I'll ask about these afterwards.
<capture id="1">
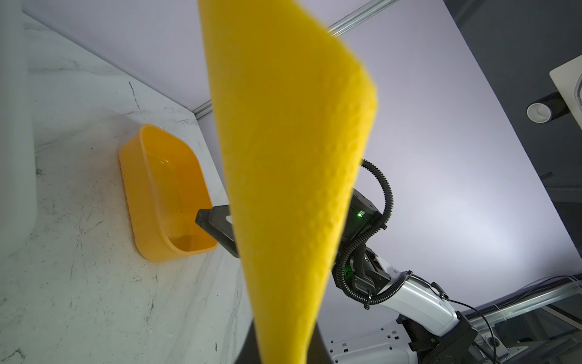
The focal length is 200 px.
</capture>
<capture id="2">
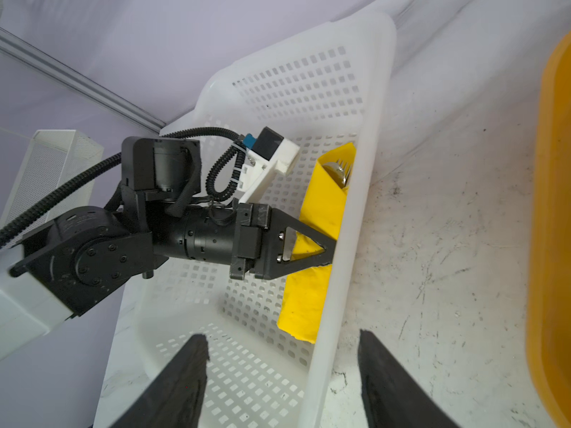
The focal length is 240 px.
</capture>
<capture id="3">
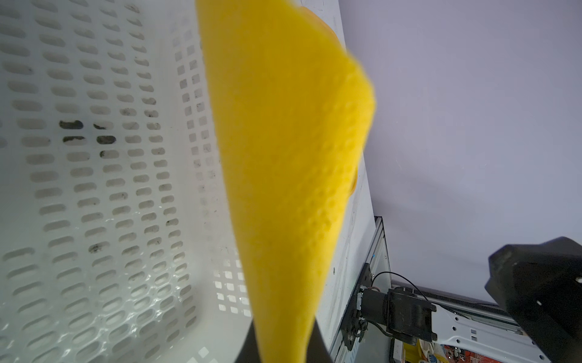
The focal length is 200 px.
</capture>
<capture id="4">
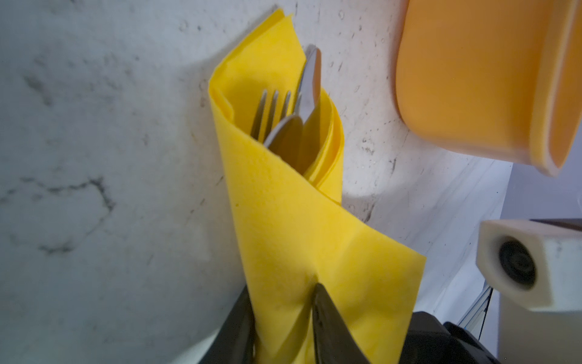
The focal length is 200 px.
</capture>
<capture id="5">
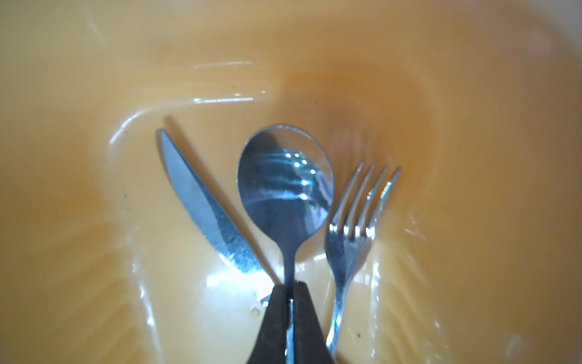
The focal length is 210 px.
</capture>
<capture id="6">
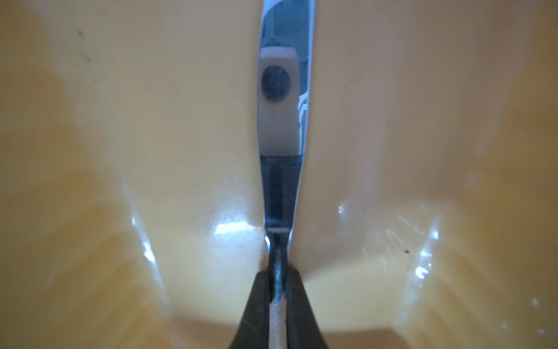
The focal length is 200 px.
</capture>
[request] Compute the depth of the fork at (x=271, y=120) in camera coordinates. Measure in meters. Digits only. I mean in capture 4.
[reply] 0.080
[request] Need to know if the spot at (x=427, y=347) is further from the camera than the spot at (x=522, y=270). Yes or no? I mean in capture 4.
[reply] Yes
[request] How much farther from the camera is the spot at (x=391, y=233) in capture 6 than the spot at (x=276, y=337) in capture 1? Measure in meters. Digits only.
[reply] 0.021
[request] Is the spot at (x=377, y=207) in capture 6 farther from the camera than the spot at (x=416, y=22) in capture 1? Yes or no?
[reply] No
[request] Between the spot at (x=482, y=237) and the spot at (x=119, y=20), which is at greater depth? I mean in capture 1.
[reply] spot at (x=482, y=237)
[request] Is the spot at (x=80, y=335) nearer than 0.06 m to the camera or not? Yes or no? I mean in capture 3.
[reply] No
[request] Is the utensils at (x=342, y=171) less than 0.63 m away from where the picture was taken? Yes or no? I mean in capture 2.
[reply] Yes
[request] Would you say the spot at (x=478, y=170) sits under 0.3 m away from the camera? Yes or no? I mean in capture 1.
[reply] No
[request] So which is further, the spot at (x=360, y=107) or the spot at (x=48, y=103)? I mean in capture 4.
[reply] spot at (x=360, y=107)
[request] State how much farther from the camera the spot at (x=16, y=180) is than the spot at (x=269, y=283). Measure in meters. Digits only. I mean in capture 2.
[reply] 0.131
